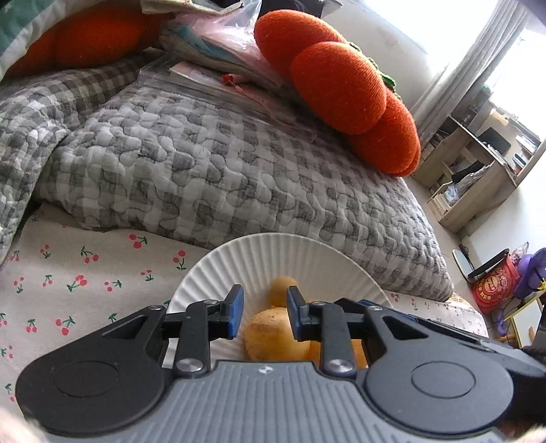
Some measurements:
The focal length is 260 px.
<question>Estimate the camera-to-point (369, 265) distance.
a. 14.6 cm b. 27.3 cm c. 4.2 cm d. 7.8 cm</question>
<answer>b</answer>
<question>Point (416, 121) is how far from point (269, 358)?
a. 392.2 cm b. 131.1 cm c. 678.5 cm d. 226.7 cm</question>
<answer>d</answer>
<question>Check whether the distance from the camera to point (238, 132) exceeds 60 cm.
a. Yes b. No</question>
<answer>b</answer>
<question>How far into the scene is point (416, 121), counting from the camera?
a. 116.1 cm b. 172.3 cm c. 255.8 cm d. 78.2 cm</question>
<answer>b</answer>
